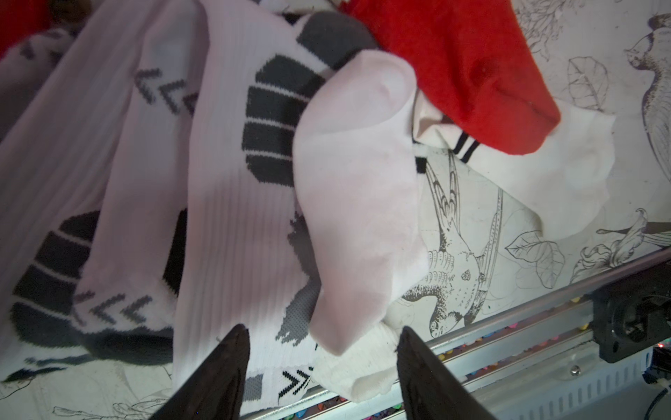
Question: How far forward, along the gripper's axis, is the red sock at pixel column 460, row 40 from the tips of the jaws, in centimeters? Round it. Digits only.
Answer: 10

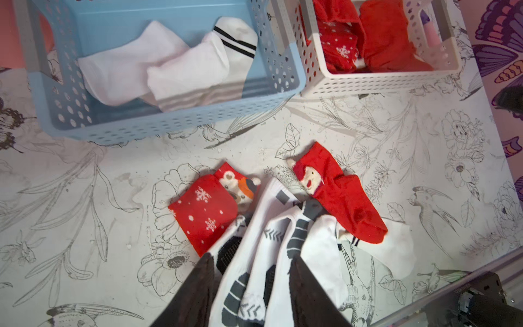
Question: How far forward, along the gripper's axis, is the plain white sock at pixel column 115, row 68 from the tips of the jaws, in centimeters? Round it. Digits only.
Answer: 22

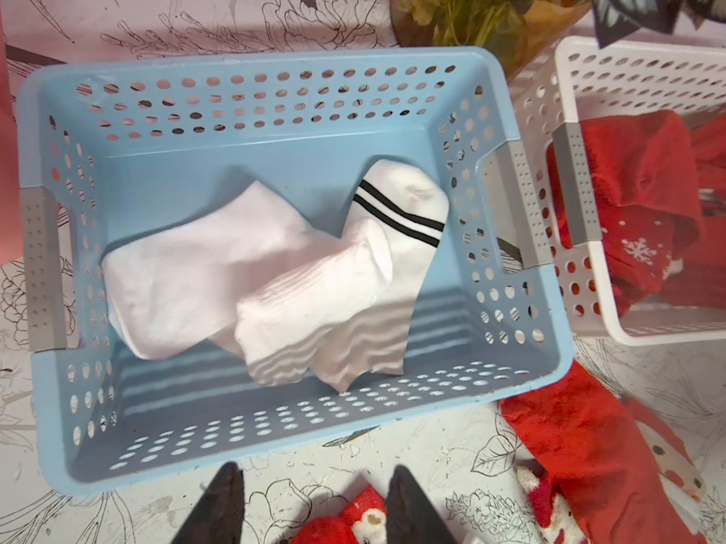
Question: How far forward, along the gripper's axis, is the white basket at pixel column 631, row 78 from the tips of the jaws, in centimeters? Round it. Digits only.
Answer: 29

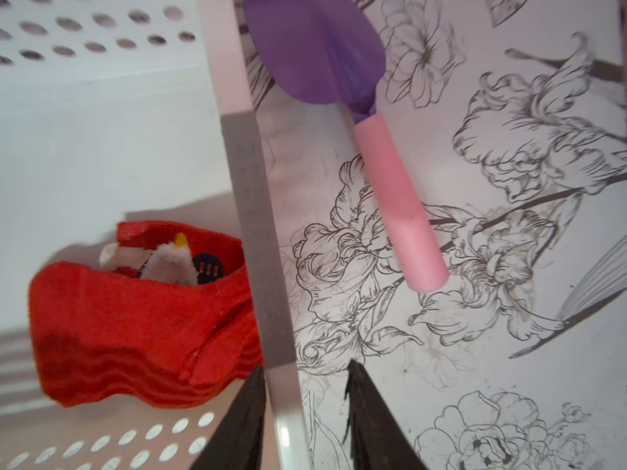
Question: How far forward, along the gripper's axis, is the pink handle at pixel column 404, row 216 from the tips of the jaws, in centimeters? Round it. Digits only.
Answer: 7

